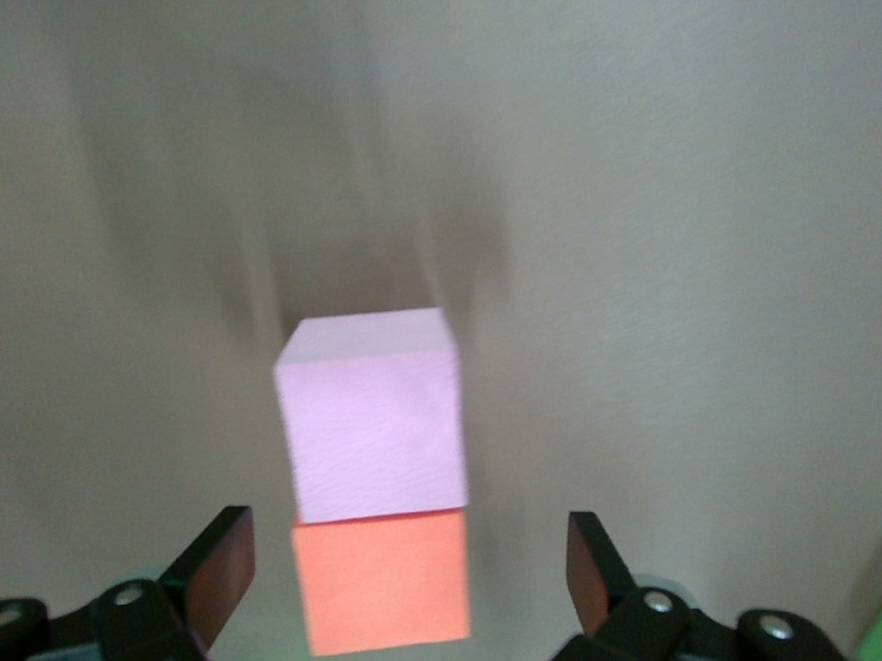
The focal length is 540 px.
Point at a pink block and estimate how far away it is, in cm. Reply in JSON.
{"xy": [365, 382], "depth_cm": 17.2}
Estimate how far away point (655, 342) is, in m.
0.229
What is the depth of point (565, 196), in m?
0.215
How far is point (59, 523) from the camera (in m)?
0.276
